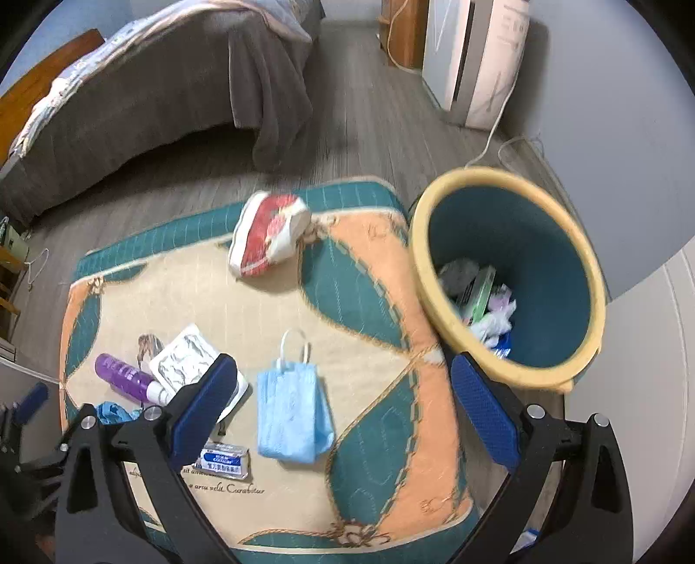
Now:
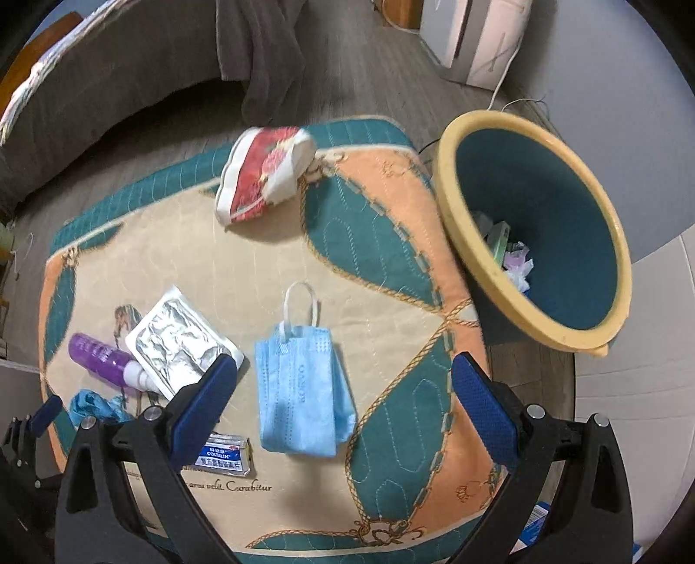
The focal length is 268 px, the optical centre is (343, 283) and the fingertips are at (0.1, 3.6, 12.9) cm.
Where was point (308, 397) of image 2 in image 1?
[296, 417]
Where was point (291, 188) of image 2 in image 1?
[290, 251]
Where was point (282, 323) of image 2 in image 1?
[279, 359]
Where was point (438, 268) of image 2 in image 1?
[408, 318]
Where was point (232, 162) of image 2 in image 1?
[242, 223]
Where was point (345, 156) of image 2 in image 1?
[336, 220]
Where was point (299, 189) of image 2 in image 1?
[297, 249]
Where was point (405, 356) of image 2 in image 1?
[376, 390]
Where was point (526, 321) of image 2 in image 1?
[482, 363]
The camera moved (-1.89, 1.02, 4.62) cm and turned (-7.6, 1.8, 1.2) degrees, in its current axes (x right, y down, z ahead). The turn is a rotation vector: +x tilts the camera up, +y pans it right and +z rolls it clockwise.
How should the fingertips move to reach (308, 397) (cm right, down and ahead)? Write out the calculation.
Same point in image 1: (296, 417)
Lens distortion: too large to triangulate
Depth ≈ 14.0 cm
Right of the camera ≈ -2.0 cm
Down from the camera ≈ 6.4 cm
Offset = (right, down, depth) - fingertips = (-2.0, 6.4, 14.0) - (0.1, 3.6, 12.9) = (-2.1, 2.8, 1.1) cm
If I closed now, would that point be between the fingertips? no
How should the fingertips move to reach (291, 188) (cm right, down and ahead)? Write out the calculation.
Same point in image 1: (290, 251)
Lens distortion: too large to triangulate
Depth ≈ 17.9 cm
Right of the camera ≈ -3.7 cm
Down from the camera ≈ -6.8 cm
Offset = (right, down, depth) - fingertips = (-3.7, -6.8, 17.9) - (0.1, 3.6, 12.9) = (-3.8, -10.4, 5.0) cm
If I closed now, would that point be between the fingertips? no
